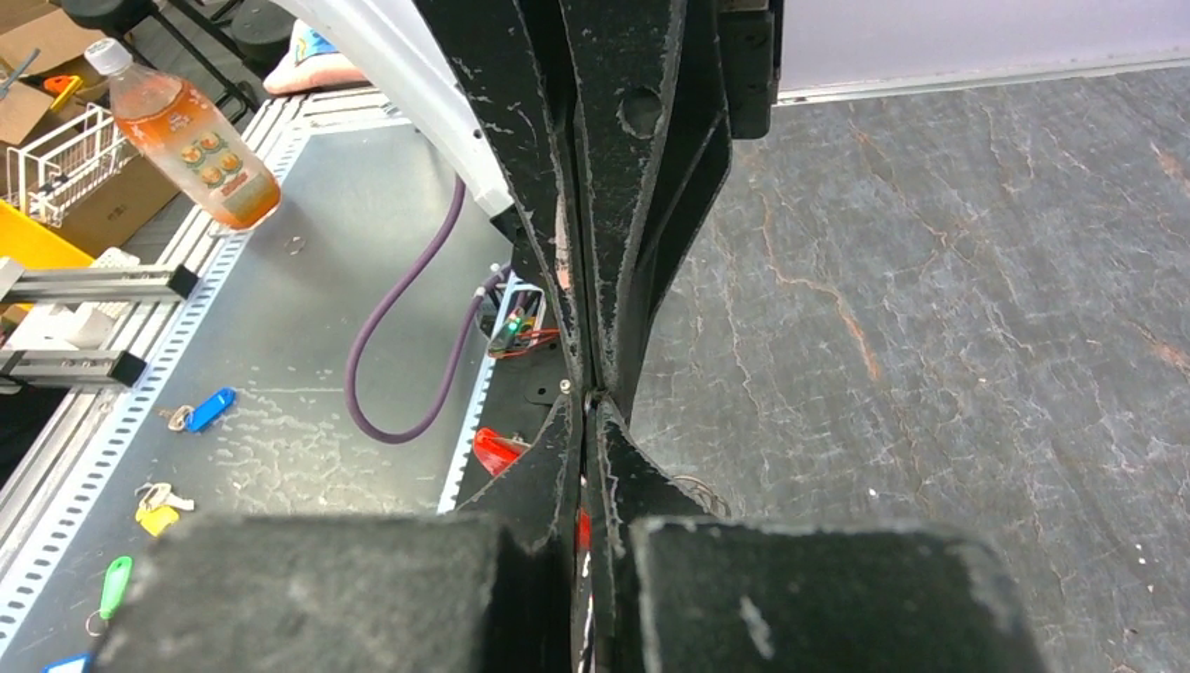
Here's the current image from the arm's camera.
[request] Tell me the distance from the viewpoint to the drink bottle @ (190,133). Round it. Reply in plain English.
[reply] Seen from the camera, the drink bottle @ (190,133) lies at a depth of 57cm.
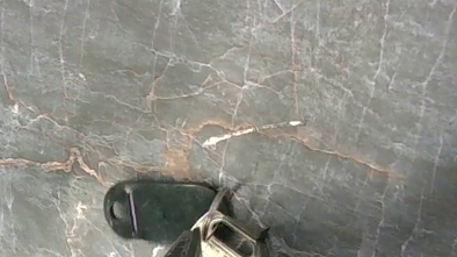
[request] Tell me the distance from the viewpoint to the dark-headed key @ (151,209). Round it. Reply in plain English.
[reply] Seen from the camera, the dark-headed key @ (151,209) lies at a depth of 17cm.
